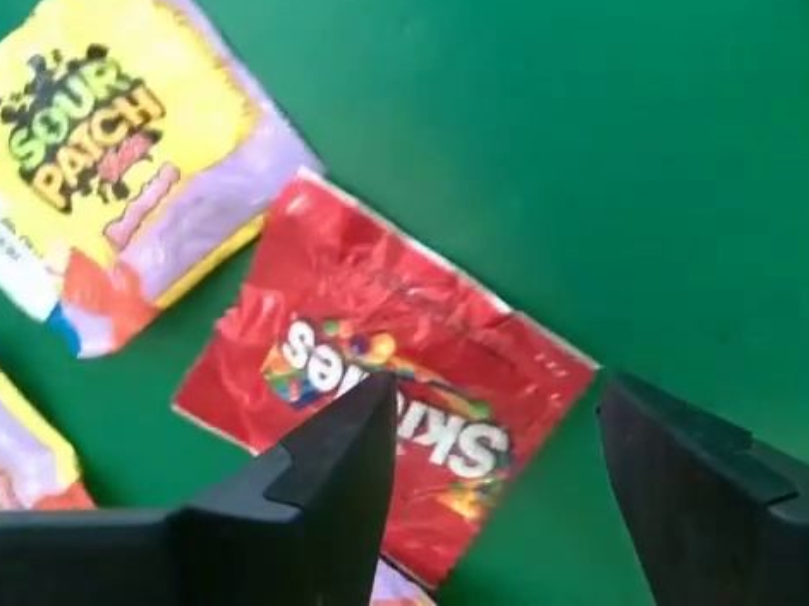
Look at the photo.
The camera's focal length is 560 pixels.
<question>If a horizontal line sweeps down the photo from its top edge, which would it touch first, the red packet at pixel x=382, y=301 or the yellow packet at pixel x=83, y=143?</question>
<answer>the yellow packet</answer>
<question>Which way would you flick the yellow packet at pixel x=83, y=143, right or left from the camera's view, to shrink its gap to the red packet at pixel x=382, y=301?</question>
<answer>right</answer>
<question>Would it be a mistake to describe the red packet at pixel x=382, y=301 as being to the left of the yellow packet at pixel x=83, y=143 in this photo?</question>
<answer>yes</answer>
